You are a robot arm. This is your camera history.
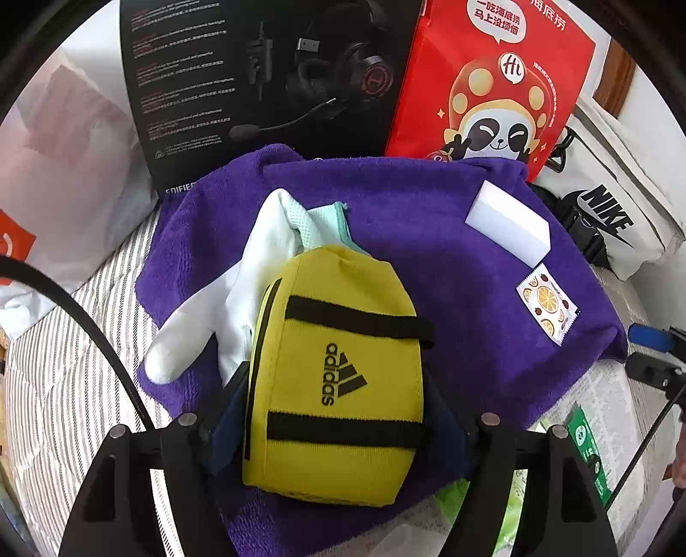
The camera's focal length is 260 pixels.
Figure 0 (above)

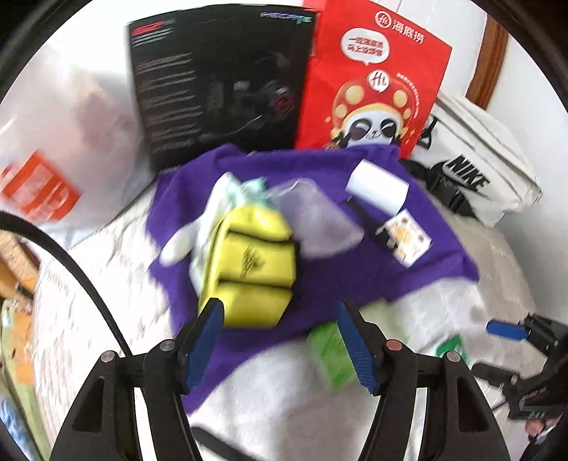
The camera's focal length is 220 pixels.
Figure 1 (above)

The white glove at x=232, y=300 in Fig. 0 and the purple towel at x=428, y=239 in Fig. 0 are fifteen centimetres apart.
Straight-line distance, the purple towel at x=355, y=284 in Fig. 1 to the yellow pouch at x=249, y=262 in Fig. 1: eleven centimetres.
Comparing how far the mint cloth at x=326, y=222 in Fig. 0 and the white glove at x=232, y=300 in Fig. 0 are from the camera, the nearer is the white glove.
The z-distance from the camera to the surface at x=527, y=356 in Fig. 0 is fifteen centimetres.
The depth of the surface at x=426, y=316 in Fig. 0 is sixteen centimetres.
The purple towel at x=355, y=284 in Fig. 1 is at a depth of twenty-one centimetres.
